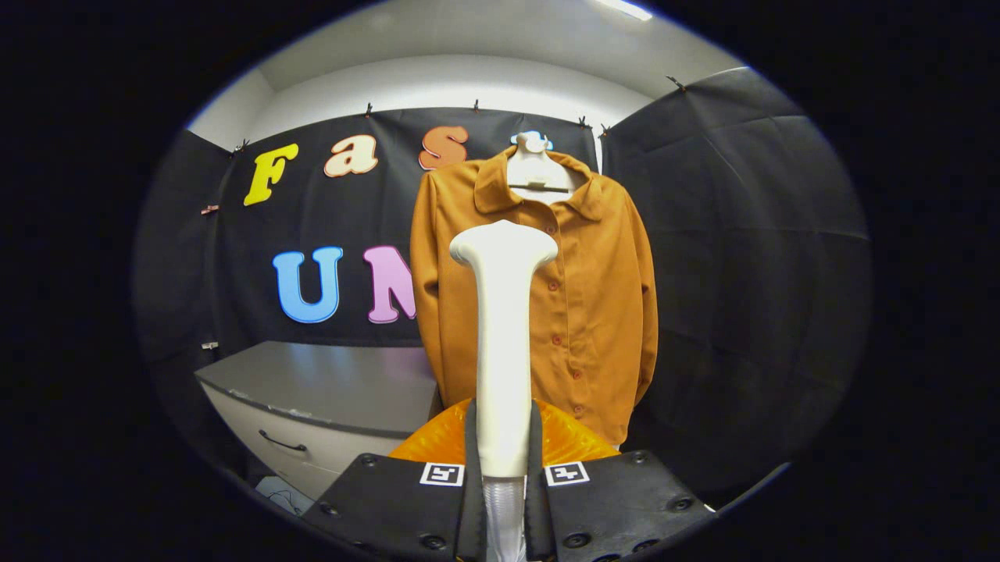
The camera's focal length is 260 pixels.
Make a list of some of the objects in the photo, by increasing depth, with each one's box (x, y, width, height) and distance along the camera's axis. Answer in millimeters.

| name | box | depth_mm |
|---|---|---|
| white mannequin | [506, 131, 80, 74] | 415 |
| brown button-up shirt | [410, 146, 248, 299] | 423 |
| blue letter U | [273, 247, 70, 76] | 710 |
| beige letter A | [324, 135, 54, 42] | 778 |
| pink letter N | [363, 246, 53, 78] | 866 |
| orange letter S | [418, 126, 51, 44] | 897 |

